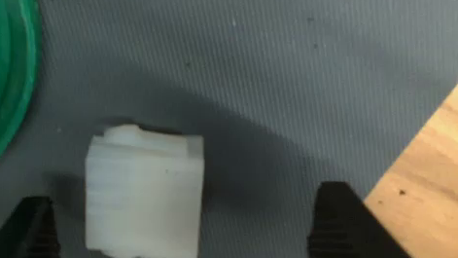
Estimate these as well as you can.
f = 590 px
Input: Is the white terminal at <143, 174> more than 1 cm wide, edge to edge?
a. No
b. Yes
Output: b
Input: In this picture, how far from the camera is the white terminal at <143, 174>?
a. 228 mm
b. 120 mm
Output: b
